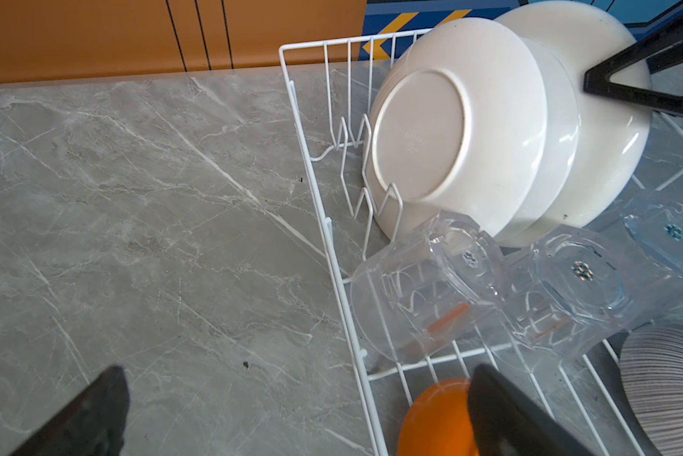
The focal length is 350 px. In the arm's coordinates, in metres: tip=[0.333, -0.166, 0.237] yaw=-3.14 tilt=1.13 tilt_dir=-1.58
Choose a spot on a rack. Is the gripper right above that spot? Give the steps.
Rack: at (580, 394)
Going straight down, the gripper lands at: (287, 447)
Error right in the picture ~ 0.241 m
Error up in the picture ~ 0.032 m
Picture right, in the arm's axes = (cos(yaw), sin(yaw)) = (cos(-3.14), sin(-3.14)) = (-1.000, -0.002)
Picture up, in the arm's axes = (-sin(yaw), cos(yaw)) = (0.002, -1.000)
Move = error right * picture right + error up * picture up = 0.241 * (-1.000, -0.002) + 0.032 * (0.002, -1.000) = (-0.241, -0.032) m
Goal = tip + move = (0.333, -0.166) + (-0.241, -0.032) = (0.092, -0.198) m
Distance to move = sqrt((-0.241)**2 + (-0.032)**2) = 0.243 m
Lined up (within 0.02 m)? 0.243 >= 0.02, so no
